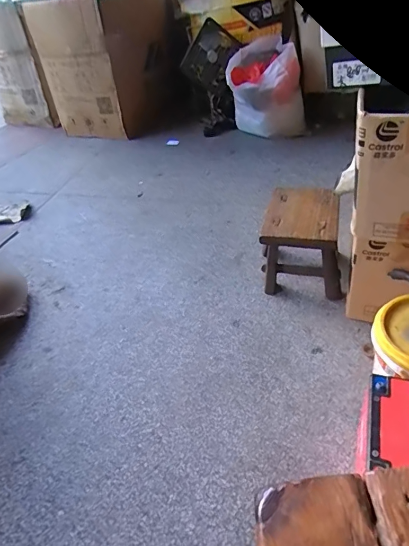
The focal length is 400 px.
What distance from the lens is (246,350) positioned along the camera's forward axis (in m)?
0.89

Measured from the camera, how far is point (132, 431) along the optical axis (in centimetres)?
77.2

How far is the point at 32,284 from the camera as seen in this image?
3.705 ft

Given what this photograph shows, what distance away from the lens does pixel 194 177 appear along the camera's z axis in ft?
4.98

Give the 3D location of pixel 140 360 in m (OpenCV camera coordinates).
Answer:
(-0.143, 0.195, 0.904)

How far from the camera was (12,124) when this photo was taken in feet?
7.39

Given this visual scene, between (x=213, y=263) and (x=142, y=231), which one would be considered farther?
(x=142, y=231)

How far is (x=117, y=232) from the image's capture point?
4.278 ft

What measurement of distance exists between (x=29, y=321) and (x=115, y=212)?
20.77 inches

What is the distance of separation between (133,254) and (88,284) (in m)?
0.17

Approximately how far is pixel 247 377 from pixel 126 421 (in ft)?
0.84

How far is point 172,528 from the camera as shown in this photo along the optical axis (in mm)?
638

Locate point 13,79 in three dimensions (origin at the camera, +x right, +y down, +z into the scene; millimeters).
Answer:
(-1054, -1066, 2232)

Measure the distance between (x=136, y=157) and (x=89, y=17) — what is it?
1.991 feet

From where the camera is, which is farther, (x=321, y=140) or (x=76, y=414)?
(x=321, y=140)

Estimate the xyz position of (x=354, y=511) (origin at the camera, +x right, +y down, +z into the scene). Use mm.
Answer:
(103, 164, 279)

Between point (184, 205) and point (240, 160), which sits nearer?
point (184, 205)

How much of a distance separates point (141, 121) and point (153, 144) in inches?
10.29

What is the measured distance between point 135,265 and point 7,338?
1.270 feet

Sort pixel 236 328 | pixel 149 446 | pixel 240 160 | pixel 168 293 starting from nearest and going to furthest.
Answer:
pixel 149 446, pixel 236 328, pixel 168 293, pixel 240 160

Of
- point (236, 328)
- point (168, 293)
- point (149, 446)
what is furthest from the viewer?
point (168, 293)

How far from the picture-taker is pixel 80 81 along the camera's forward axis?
73.65 inches

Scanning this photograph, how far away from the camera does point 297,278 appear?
1.05 m
